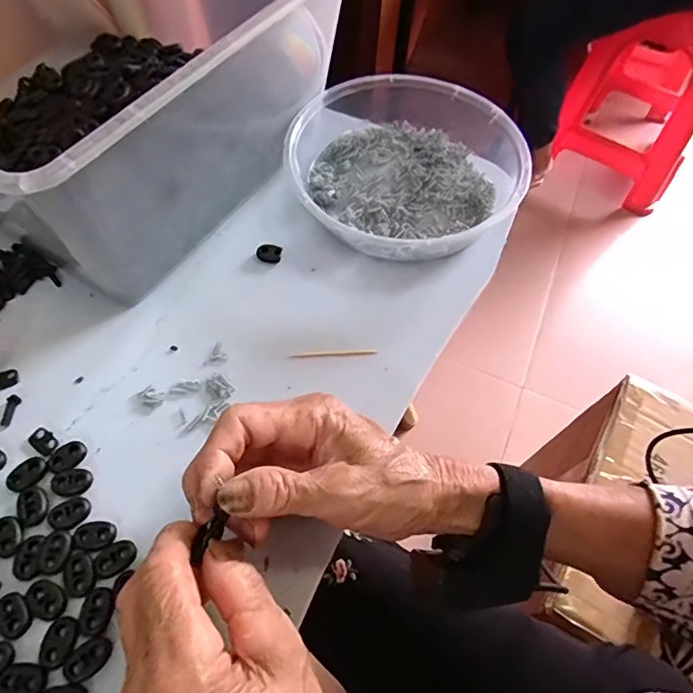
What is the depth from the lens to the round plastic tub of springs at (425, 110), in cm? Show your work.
Opposite edges: (284, 161), (531, 161)
Actual size across the view ≈ 20.1 cm
Apparent size = 531 - 284 = 247 px
Focal length ≈ 500 px
Distance from the camera = focal length * actual size / apparent size = 500 * 20.1 / 247 = 40.7 cm
